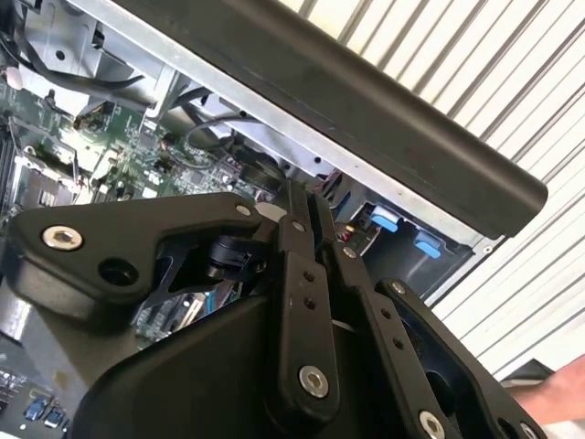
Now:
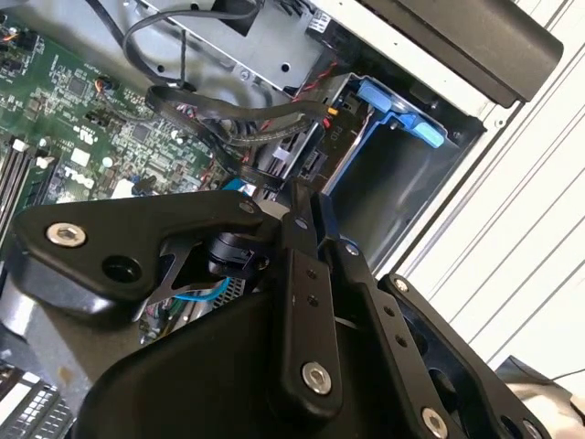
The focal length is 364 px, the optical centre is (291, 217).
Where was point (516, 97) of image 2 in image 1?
[502, 233]
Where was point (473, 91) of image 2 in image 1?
[464, 227]
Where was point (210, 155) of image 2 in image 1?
[256, 197]
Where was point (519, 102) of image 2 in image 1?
[504, 237]
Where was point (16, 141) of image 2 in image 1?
[102, 185]
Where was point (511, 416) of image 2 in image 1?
on the gripper
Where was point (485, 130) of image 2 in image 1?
[474, 254]
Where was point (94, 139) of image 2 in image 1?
[160, 181]
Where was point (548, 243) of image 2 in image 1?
[568, 278]
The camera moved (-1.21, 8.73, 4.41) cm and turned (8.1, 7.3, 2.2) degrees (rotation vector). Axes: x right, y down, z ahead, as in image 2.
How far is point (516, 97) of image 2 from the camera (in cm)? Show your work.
In image 1: (502, 233)
Lens distortion: small
Without the rotation = (502, 233) rotated by (-8.1, -7.3, -2.2) degrees = (448, 276)
Disparity in y = 276 − 97 = 179 px
Pixels from centre = 276 − 217 = 59 px
Depth = (focal length × move down − pixels from centre × move ahead) / disparity = (364 × 8.73 − 59 × 4.41) / 179 = (3177.72 − 260.19) / 179 = 2917.53 / 179 = 16.3 cm
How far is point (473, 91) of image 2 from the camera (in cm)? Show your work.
In image 1: (464, 227)
Lens distortion: small
Without the rotation = (464, 227) rotated by (-8.1, -7.3, -2.2) degrees = (413, 272)
Disparity in y = 272 − 91 = 181 px
Pixels from centre = 272 − 217 = 55 px
Depth = (focal length × move down − pixels from centre × move ahead) / disparity = (364 × 8.73 − 55 × 4.41) / 181 = (3177.72 − 242.55) / 181 = 2935.17 / 181 = 16.2 cm
